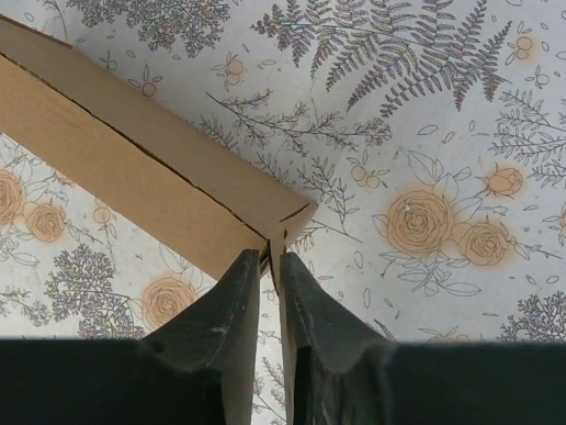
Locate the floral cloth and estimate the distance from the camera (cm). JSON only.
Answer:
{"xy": [514, 66], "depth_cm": 28.7}

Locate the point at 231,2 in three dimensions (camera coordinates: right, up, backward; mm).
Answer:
(-34, 137, -307)

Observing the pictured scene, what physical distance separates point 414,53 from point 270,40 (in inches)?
3.59

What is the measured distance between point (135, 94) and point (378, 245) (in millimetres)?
176

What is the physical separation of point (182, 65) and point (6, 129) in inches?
5.86

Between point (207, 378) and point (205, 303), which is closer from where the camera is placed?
point (207, 378)

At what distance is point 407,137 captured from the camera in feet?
0.97

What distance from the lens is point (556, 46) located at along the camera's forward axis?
28.4 cm

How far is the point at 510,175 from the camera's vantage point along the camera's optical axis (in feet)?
0.95

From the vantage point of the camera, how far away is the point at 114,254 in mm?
324

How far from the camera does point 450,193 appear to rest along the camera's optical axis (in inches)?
11.60

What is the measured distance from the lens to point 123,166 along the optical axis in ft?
0.57

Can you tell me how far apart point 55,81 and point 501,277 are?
0.870ft

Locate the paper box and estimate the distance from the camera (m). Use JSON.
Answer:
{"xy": [65, 143], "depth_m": 0.180}

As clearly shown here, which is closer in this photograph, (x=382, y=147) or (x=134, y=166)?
(x=134, y=166)

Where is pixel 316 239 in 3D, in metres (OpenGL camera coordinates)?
(0.021, -0.017, -0.306)

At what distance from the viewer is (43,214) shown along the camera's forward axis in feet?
1.08

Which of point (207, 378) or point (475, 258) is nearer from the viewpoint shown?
point (207, 378)

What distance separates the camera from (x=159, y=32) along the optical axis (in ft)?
1.03
